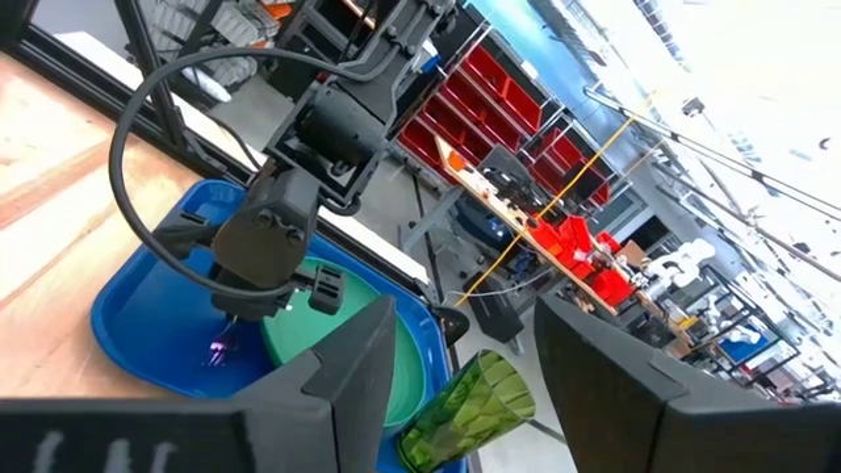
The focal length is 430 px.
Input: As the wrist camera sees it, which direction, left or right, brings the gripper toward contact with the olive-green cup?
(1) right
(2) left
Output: 1
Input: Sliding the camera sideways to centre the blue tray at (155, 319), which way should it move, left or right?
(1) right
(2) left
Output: 2
